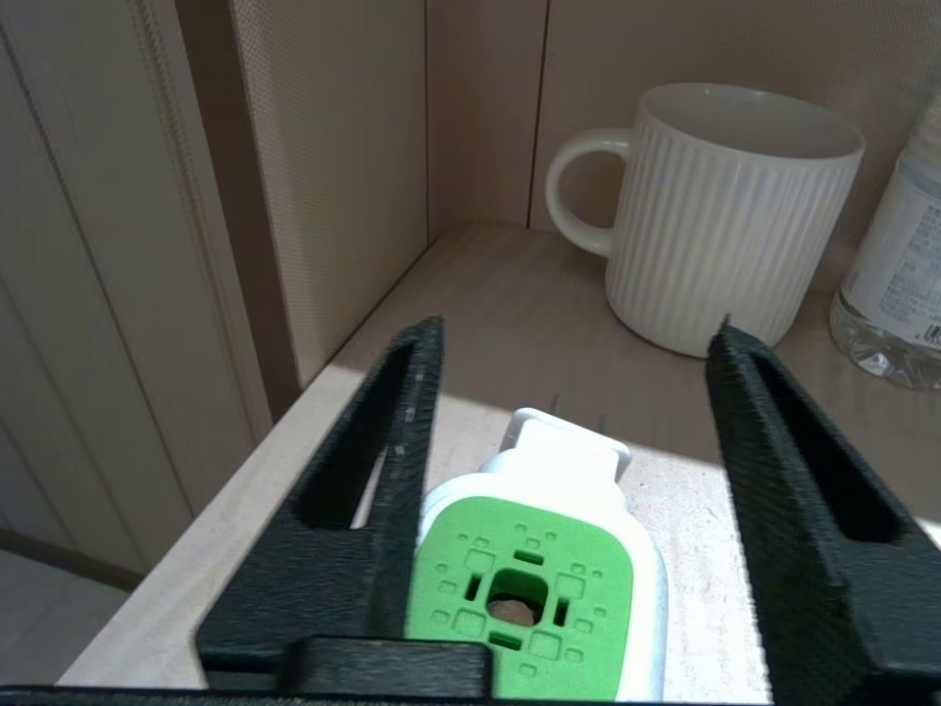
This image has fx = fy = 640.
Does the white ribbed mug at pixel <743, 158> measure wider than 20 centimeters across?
Nope.
